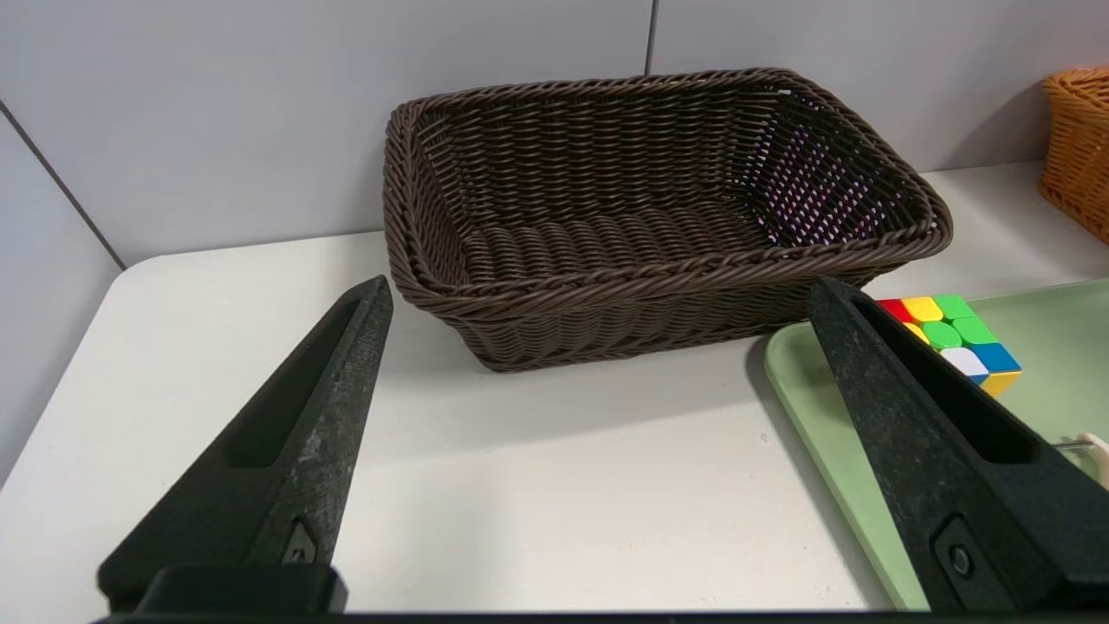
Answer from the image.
For this image, determine the depth of the multicoloured puzzle cube at <937, 317>. 11.8 in.
How long would the dark brown woven wicker basket at <625, 213> be if I held it up to a ruler? 11.6 in.
